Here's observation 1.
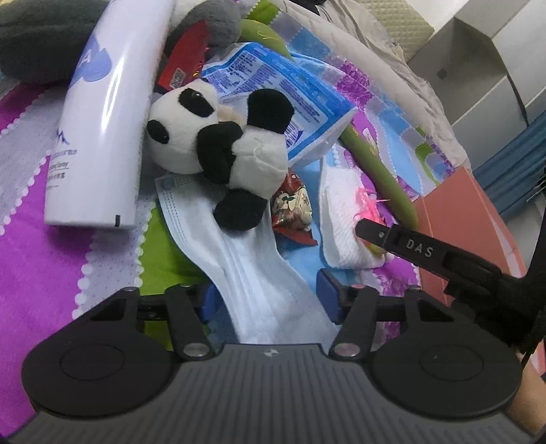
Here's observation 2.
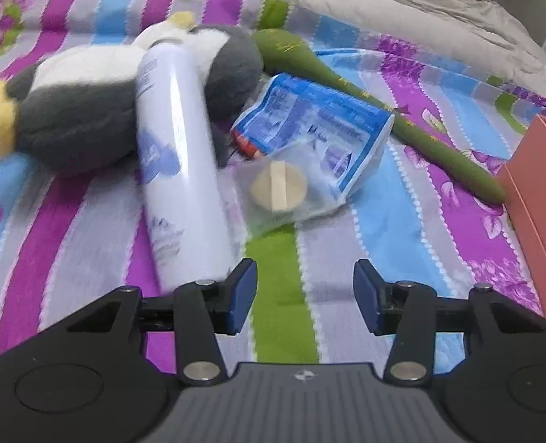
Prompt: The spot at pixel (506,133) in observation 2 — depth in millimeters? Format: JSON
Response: {"value_mm": 499}

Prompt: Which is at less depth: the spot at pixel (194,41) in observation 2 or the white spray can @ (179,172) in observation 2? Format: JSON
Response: {"value": "white spray can @ (179,172) in observation 2"}

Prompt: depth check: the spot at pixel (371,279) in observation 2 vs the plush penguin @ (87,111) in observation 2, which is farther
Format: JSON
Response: {"value": "plush penguin @ (87,111) in observation 2"}

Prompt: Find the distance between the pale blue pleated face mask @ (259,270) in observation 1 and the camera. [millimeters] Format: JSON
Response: {"value_mm": 168}

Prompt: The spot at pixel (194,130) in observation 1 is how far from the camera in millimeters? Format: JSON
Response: {"value_mm": 142}

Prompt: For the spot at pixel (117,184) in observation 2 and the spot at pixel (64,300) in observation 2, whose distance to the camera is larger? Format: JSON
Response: {"value": "spot at pixel (117,184) in observation 2"}

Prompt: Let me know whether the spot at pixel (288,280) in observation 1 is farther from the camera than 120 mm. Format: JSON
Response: {"value": true}

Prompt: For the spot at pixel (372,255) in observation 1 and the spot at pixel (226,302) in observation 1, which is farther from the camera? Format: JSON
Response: {"value": "spot at pixel (372,255) in observation 1"}

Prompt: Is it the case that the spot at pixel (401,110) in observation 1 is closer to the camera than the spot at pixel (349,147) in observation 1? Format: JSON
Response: {"value": false}

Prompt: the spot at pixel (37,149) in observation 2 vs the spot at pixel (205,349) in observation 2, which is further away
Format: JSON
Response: {"value": "spot at pixel (37,149) in observation 2"}

